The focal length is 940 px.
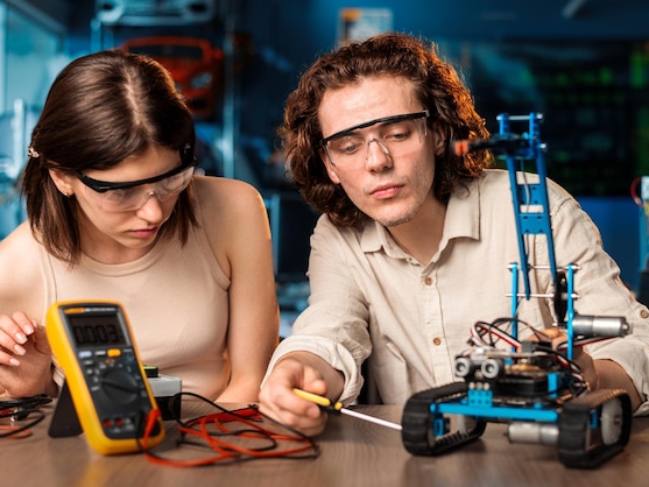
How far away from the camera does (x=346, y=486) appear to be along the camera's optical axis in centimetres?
104

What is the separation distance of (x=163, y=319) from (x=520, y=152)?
94 centimetres

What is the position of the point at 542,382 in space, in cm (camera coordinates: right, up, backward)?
(26, -17, -112)

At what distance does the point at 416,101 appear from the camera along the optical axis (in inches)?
68.4

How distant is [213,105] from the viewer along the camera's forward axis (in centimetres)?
597

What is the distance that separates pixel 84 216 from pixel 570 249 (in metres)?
0.91

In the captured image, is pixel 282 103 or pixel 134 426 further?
pixel 282 103

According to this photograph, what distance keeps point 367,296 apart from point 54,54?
505 centimetres

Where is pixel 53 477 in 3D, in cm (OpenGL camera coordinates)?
(-32, -27, -108)

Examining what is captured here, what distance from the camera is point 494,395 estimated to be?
3.68 feet

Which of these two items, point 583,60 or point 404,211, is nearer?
point 404,211

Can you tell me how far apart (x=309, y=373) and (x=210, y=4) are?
16.3ft

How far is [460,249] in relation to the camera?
179 cm

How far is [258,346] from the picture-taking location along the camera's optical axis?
6.21 feet

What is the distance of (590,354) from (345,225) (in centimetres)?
62

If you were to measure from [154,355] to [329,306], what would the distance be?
1.19 ft

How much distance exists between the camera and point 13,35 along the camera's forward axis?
18.9ft

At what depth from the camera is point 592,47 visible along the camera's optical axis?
5912 millimetres

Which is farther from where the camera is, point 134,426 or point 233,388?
point 233,388

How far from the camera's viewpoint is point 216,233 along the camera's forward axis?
1895 mm

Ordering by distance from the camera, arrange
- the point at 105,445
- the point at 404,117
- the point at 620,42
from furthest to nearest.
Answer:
the point at 620,42 → the point at 404,117 → the point at 105,445

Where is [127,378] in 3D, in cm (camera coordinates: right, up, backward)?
(-26, -18, -123)

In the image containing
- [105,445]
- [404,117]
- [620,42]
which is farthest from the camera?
[620,42]
